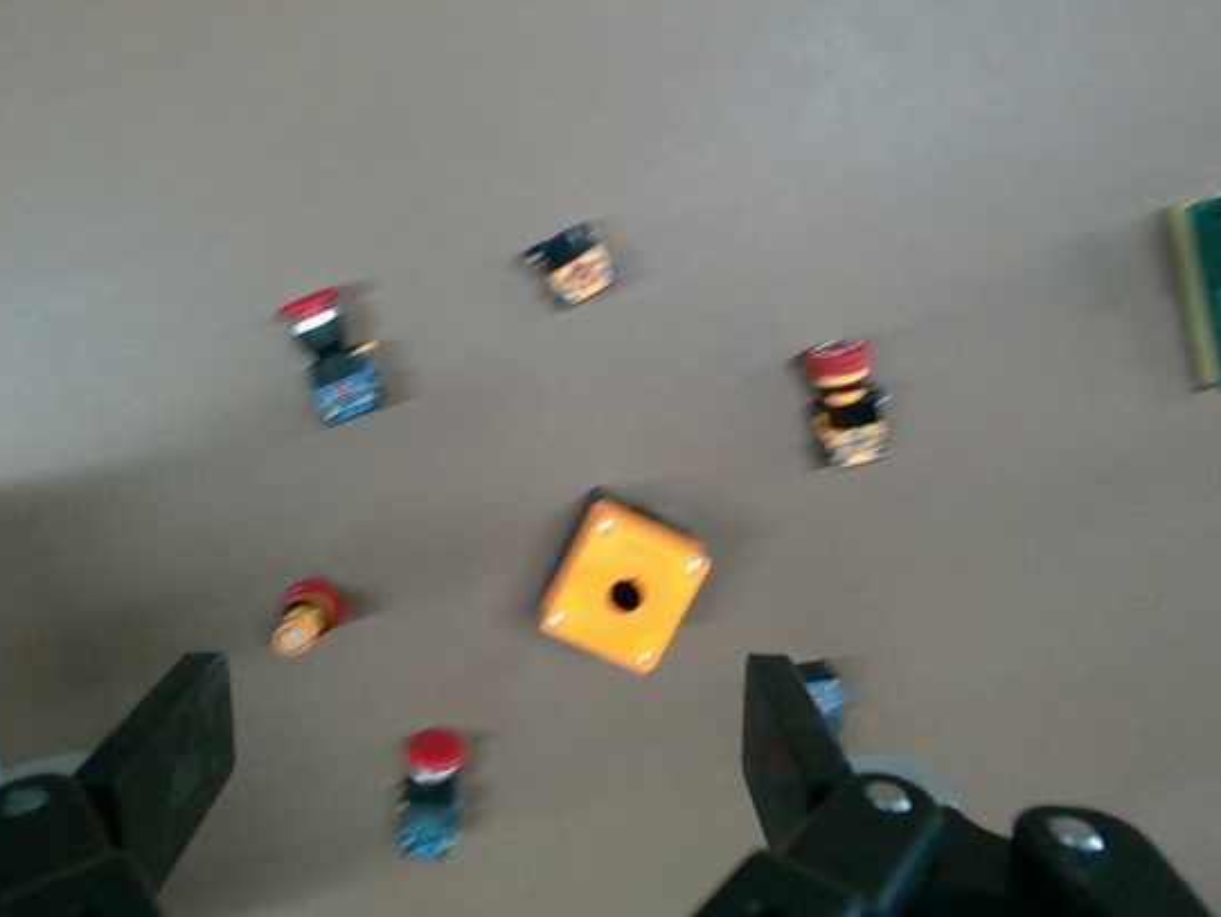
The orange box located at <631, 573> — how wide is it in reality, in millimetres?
Around 78 millimetres, I'd say.
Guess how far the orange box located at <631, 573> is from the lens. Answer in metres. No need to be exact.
It's roughly 0.51 metres from the lens.
